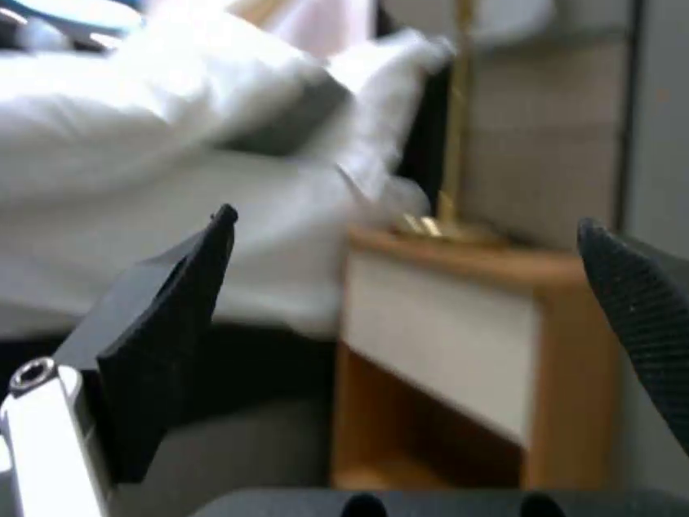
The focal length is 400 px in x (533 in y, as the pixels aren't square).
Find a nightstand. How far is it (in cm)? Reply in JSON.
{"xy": [478, 377], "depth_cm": 54.5}
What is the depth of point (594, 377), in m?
0.624
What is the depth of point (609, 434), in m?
0.691
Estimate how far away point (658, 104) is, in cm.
66.1
